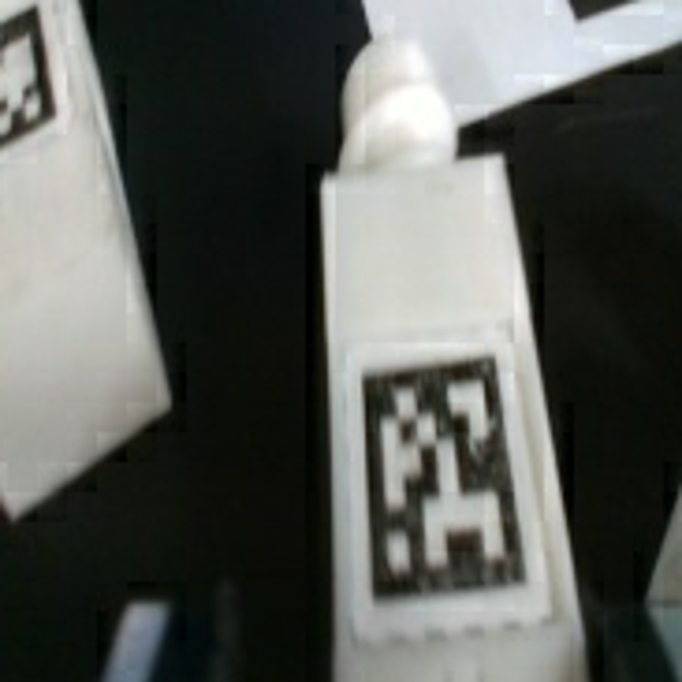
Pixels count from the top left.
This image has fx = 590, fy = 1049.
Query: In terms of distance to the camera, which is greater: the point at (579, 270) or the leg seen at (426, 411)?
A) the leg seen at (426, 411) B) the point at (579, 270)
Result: B)
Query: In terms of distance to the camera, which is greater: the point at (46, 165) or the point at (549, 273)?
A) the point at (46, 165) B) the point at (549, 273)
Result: B)
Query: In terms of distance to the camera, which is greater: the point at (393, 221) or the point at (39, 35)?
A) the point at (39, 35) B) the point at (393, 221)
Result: A)
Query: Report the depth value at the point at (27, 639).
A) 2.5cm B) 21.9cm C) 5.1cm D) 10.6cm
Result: D)
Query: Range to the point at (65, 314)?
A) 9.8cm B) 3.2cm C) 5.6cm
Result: A)
